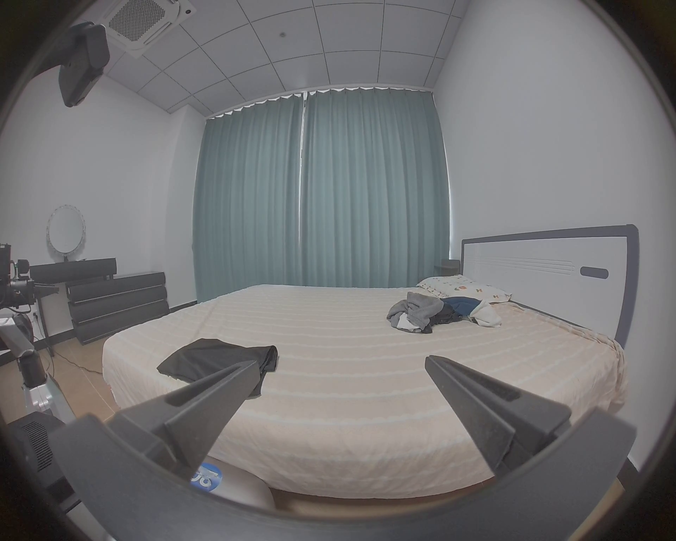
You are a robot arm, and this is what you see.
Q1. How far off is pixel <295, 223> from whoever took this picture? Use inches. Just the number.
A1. 78.7

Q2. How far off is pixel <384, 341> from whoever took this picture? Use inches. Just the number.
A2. 24.5

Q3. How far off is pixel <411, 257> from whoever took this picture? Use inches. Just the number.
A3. 75.6

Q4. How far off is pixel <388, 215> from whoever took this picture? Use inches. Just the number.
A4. 73.9

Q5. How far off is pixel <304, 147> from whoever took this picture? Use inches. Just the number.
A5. 74.2

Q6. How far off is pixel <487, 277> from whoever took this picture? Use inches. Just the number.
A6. 45.0

